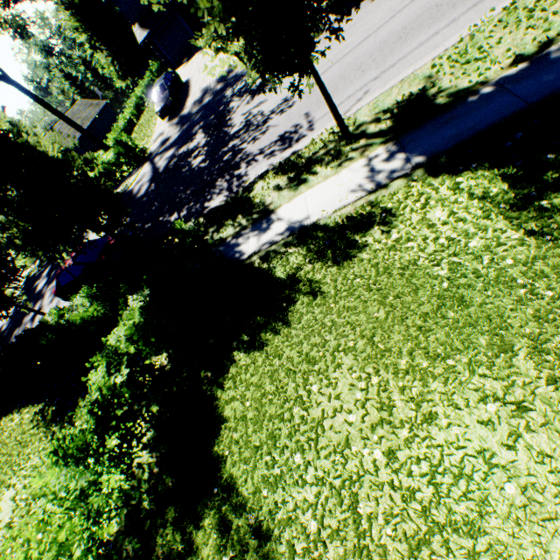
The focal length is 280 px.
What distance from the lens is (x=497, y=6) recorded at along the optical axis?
6137mm

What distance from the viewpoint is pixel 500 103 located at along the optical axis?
4.76 m

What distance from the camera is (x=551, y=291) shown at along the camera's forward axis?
9.79 feet

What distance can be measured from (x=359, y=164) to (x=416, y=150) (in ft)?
3.84

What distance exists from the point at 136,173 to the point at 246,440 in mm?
21418

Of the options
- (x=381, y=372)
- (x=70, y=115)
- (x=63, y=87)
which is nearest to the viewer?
(x=381, y=372)

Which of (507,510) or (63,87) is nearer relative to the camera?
(507,510)

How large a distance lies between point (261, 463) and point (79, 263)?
11.3 metres

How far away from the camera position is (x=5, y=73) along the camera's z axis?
19734 millimetres

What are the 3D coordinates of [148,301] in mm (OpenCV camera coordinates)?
(-2583, 420, 5492)

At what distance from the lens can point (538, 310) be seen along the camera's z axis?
2.94 meters

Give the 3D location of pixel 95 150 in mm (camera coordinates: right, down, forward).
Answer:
(-21019, -14828, 31953)

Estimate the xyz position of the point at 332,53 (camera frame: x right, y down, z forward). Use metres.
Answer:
(1.90, -8.13, 10.07)

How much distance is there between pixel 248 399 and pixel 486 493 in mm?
3059

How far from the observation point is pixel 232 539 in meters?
3.38

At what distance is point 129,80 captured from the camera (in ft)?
177

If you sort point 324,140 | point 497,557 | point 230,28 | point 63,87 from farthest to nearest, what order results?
point 63,87
point 324,140
point 230,28
point 497,557

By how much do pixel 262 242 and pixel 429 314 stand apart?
169 inches

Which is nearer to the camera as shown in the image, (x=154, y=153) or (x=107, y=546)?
(x=107, y=546)

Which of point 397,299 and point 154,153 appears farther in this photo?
point 154,153

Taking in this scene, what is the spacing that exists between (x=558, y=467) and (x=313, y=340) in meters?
2.82

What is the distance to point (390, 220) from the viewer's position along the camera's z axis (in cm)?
489

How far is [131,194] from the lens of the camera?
59.7 ft
